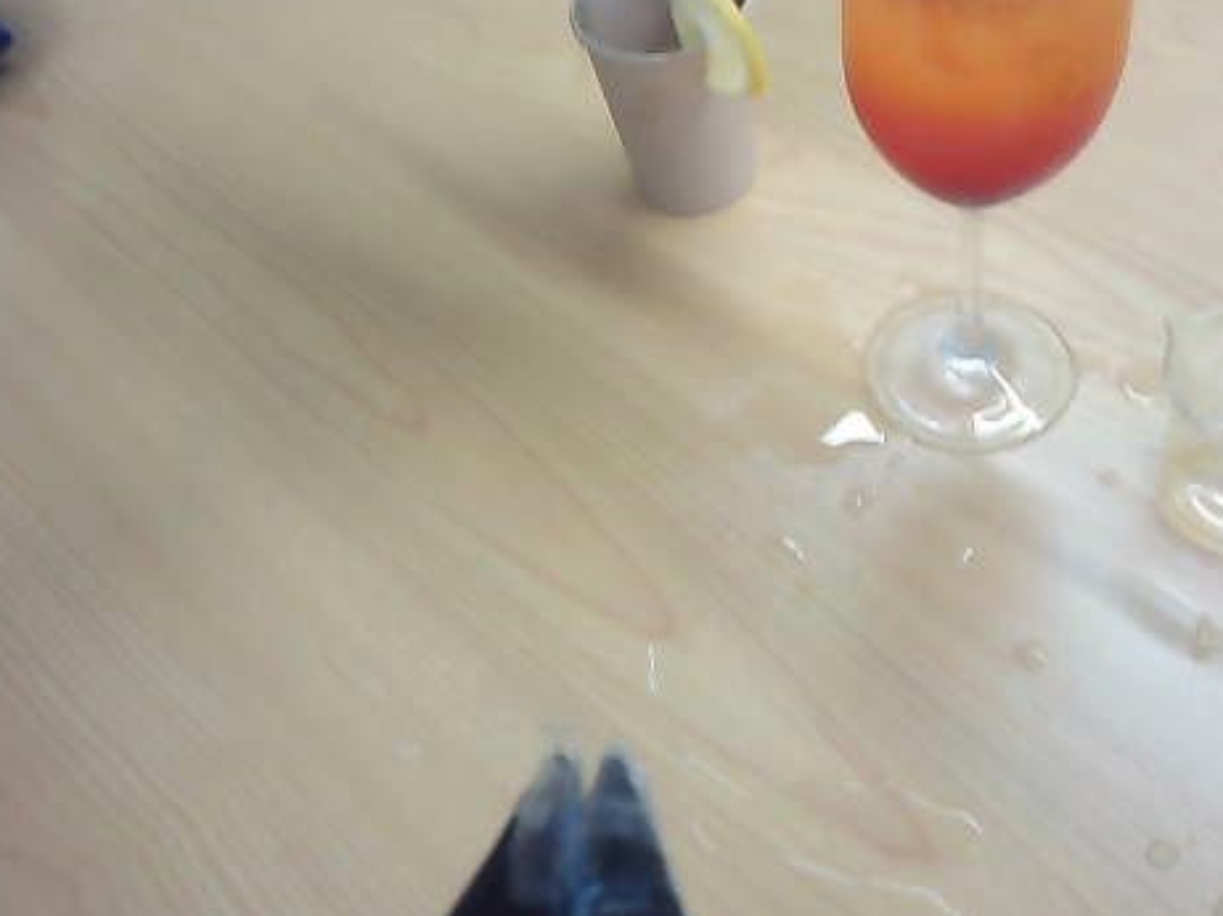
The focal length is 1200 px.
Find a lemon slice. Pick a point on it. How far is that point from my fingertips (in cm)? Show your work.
Where the fingertips would meet: pixel (591, 779), depth ~ 9.6 cm
Lemon slice: pixel (708, 22), depth ~ 44.4 cm
Forward = object depth - fingertip depth = 44.4 - 9.6 = 34.8 cm
Right of the fingertips ~ 1.1 cm
Down from the fingertips ~ -14.4 cm
Total distance = sqrt(forward**2 + right**2 + down**2) = sqrt(34.8**2 + 1.1**2 + (-14.4)**2) = 37.7 cm
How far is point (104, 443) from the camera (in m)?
0.485
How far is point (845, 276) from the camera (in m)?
0.487
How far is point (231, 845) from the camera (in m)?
0.366
